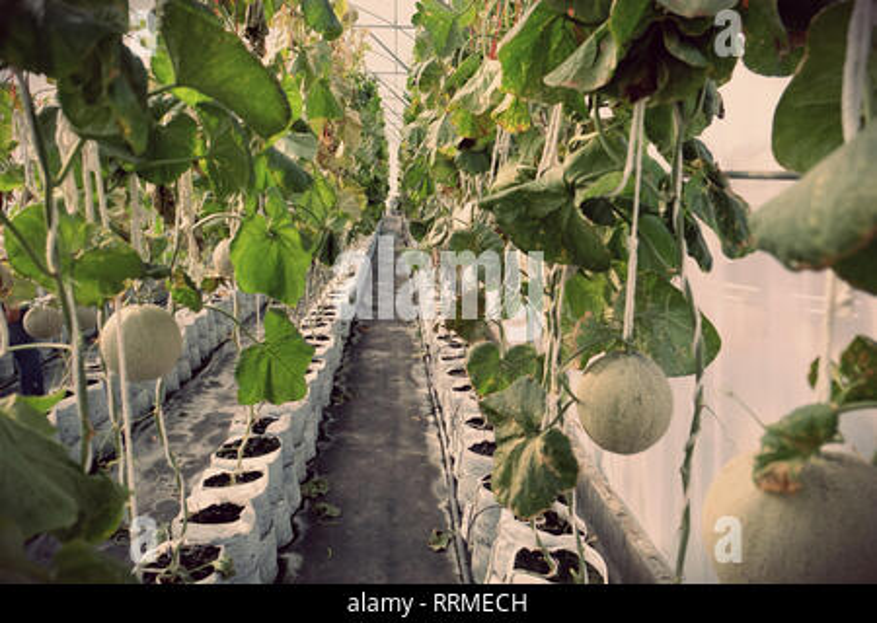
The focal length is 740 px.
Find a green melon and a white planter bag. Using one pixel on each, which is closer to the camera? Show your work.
Green melon: pixel (624, 402), depth: about 99.5 cm
White planter bag: pixel (166, 551), depth: about 185.3 cm
Compare the depths: 99.5 < 185.3
Closer: green melon
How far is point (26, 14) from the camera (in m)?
0.842
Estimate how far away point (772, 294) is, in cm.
156.9
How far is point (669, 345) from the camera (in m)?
1.193
